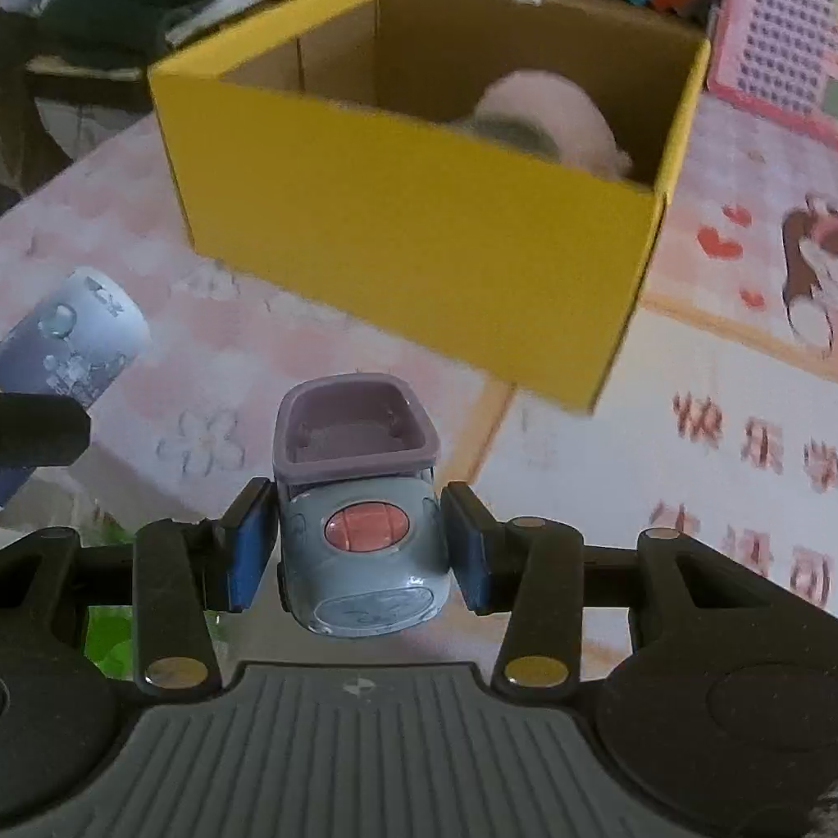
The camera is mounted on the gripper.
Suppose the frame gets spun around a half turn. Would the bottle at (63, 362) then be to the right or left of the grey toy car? right
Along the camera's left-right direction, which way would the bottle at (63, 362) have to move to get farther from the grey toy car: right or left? left
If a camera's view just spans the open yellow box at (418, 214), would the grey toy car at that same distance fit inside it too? yes
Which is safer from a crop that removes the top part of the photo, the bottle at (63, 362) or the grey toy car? the grey toy car
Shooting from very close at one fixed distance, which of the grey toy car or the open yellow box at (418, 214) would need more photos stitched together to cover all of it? the open yellow box
